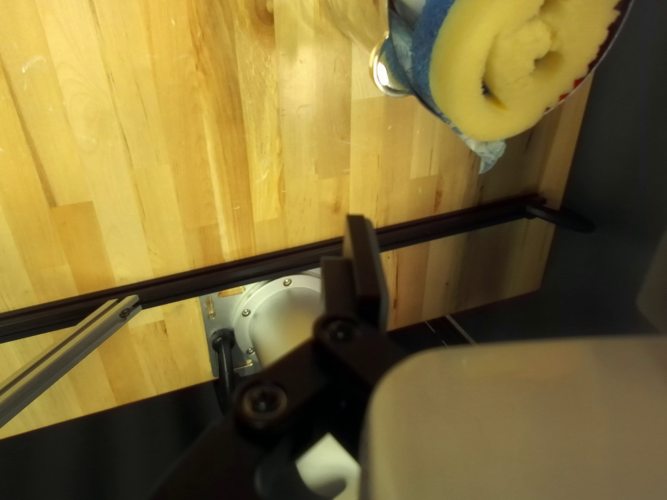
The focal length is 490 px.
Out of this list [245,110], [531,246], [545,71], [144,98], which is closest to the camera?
[545,71]

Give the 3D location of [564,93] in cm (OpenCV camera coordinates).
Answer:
(13.0, -8.8, 28.5)

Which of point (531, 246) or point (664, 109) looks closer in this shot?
point (664, 109)

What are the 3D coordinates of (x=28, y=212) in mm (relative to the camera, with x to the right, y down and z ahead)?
(-260, -32, 402)

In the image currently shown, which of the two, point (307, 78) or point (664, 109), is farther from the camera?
point (664, 109)

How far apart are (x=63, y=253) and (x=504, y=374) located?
0.45m

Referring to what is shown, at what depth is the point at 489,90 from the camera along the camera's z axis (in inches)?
10.60

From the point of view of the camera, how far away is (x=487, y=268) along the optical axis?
0.66 metres

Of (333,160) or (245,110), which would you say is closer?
(245,110)

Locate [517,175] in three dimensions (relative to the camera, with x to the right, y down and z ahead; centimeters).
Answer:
(21.7, -8.8, 59.8)

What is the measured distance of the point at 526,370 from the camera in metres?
0.08

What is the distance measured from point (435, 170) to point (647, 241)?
412 millimetres

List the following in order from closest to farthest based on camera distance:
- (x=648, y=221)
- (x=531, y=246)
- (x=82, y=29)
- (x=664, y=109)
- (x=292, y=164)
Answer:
1. (x=82, y=29)
2. (x=292, y=164)
3. (x=664, y=109)
4. (x=648, y=221)
5. (x=531, y=246)

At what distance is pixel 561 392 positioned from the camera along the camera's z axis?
0.238ft

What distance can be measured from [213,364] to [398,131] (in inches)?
12.96

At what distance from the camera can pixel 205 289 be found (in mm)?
493

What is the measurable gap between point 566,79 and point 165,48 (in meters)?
0.29

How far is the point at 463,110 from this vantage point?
0.871 feet

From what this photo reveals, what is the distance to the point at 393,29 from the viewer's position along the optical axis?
0.26 metres

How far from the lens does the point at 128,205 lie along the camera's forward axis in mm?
434

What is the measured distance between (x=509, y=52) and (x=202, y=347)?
429mm

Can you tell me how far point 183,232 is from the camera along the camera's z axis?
18.40 inches

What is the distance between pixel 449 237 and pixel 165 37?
38.6cm
